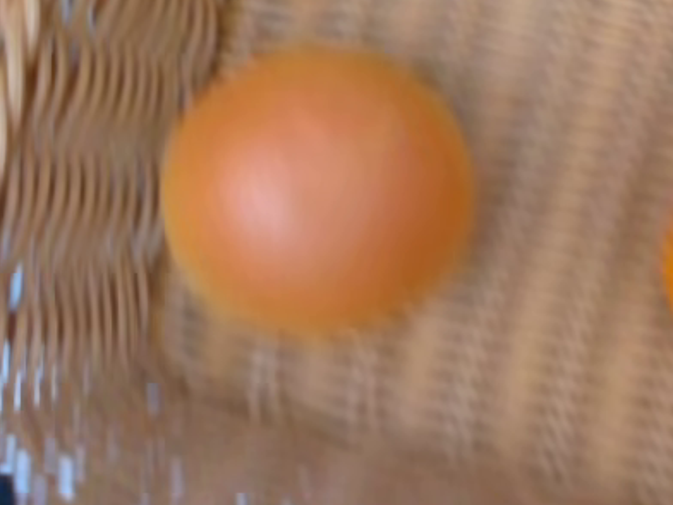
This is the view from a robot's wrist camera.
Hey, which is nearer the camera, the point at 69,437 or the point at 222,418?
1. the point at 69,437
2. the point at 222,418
1
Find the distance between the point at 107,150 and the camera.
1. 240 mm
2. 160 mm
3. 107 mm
1
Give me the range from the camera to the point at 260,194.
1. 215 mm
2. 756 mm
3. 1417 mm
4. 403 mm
1
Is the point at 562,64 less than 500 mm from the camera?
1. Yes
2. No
1
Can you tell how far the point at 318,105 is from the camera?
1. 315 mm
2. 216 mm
2
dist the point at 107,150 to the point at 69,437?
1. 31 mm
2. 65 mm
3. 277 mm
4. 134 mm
2
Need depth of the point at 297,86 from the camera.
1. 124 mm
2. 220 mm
2
